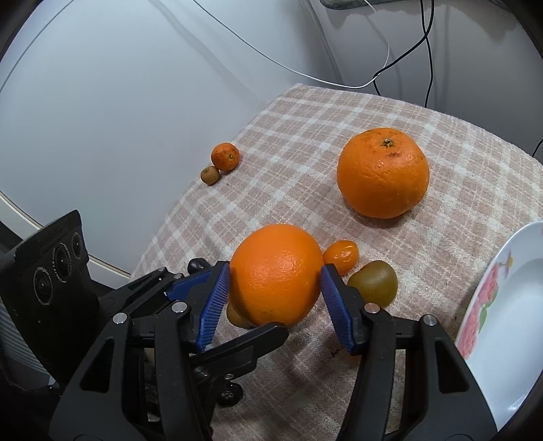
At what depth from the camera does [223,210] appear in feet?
0.81

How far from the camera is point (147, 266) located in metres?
0.27

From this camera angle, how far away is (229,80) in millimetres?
282

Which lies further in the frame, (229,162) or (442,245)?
(229,162)

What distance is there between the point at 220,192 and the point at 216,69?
0.20 m

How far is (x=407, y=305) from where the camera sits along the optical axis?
0.12 m

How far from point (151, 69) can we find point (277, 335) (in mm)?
328

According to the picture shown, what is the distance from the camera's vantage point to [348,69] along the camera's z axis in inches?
14.68

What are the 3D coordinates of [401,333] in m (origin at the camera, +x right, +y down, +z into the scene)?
(0.052, 0.048, 0.062)

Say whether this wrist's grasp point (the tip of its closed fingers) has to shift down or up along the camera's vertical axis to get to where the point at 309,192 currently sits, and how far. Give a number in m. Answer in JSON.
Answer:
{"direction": "up", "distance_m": 0.058}

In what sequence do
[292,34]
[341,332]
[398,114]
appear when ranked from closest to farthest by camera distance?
[341,332] < [398,114] < [292,34]

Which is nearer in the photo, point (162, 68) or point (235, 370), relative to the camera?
point (235, 370)

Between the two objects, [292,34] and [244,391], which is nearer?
[244,391]

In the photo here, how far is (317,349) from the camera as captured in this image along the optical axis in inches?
4.99

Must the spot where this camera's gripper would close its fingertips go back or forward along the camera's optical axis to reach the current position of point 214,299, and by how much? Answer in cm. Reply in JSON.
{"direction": "back", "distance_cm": 3.9}

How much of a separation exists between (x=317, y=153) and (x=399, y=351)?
208 millimetres

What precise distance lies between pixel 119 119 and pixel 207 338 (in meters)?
0.29

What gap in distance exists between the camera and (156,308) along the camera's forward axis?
0.425 ft

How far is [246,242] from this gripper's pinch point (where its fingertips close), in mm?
26

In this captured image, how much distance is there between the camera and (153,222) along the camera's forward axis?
0.31 metres

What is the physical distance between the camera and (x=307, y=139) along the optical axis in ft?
0.80

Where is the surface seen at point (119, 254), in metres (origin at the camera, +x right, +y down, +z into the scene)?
(-0.266, 0.071, 0.288)

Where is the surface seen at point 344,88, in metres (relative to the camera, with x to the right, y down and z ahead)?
(0.176, -0.310, 0.426)

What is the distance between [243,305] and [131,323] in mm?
67

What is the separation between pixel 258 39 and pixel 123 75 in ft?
0.74

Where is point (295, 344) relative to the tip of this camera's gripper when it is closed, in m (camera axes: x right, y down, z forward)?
(0.016, 0.062, 0.006)

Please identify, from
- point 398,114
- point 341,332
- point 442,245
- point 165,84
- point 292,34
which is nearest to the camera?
point 341,332
